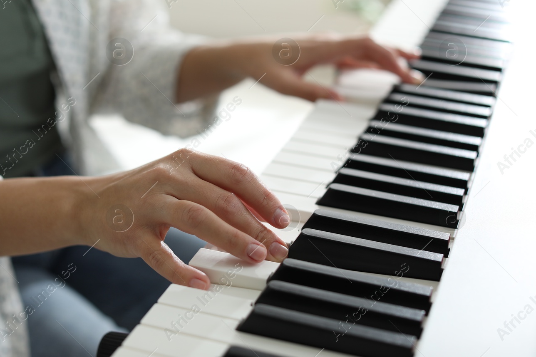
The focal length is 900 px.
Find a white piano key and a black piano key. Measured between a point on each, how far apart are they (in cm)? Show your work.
White piano key: at (209, 300), depth ≈ 50.7 cm
Black piano key: at (342, 308), depth ≈ 49.2 cm
Difference in the image plane ≈ 7.3 cm
Depth difference = 50.7 - 49.2 = 1.5 cm
Total distance = √(difference in the image plane² + depth difference²) = √(7.3² + 1.5²) = 7.5 cm
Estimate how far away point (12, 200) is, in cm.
58.6
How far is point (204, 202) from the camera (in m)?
0.538
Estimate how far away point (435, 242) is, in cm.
54.2
